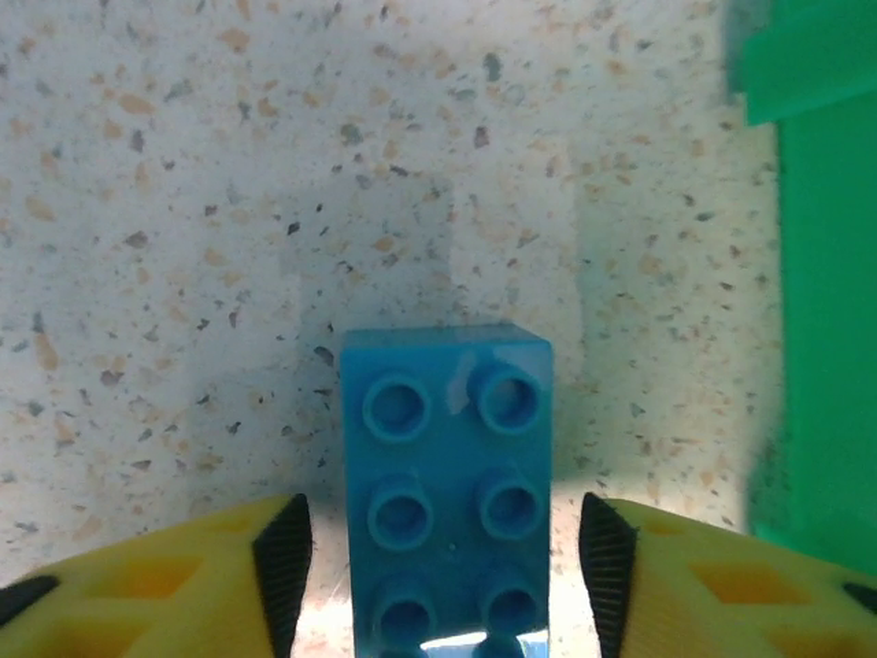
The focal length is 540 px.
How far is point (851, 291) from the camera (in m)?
0.088
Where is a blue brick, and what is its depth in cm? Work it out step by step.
Location: (446, 405)
Endpoints: (347, 494), (548, 486)
Apparent size = √((548 − 347)² + (494 − 486)²) = 201 px
True size ≈ 3.0 cm
Depth = focal length × true size ÷ apparent size = 540 × 3.0 ÷ 201 = 8.1 cm
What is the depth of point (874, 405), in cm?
8.5
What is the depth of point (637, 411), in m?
0.103
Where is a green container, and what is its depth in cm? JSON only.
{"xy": [809, 67], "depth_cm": 8.4}
